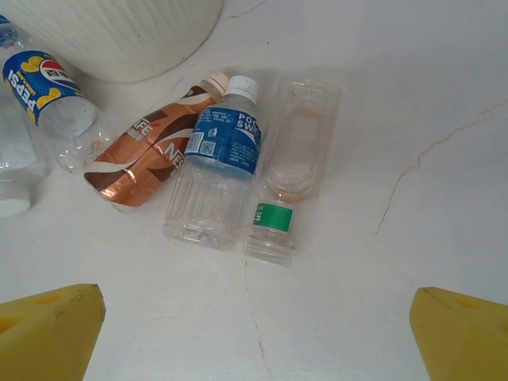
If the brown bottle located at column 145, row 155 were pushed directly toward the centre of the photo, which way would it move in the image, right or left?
right

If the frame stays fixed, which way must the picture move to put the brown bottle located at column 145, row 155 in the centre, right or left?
right

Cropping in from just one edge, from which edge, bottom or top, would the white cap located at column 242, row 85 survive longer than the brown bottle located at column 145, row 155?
bottom

